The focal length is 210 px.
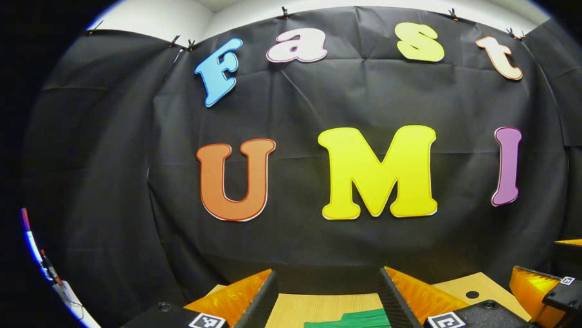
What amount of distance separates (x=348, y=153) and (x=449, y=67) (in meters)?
0.516

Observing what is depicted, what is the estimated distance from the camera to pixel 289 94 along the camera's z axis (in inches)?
25.61

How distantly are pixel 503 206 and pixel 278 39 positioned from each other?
1.084 m

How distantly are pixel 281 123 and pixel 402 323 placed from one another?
2.104 ft

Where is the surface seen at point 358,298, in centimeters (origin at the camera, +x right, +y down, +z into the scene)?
(20.4, 50.9, 52.2)

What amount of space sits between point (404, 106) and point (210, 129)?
26.13 inches

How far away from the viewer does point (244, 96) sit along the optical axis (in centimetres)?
70.0

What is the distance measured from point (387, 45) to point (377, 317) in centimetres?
103.4

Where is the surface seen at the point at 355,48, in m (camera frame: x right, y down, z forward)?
(0.201, -0.486, 0.616)

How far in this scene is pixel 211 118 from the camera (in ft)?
2.395

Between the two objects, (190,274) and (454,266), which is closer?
(454,266)

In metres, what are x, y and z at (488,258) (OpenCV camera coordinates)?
(0.700, 0.374, 0.403)

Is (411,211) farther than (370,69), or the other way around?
(370,69)

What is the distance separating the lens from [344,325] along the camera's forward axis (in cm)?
39.0

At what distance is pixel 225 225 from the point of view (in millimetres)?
660

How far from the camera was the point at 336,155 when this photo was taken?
1.902 feet

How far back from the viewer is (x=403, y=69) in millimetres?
556

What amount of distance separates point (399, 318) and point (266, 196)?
0.583m

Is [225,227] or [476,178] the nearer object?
[476,178]

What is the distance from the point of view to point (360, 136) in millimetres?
565

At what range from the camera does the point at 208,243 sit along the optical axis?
26.46 inches
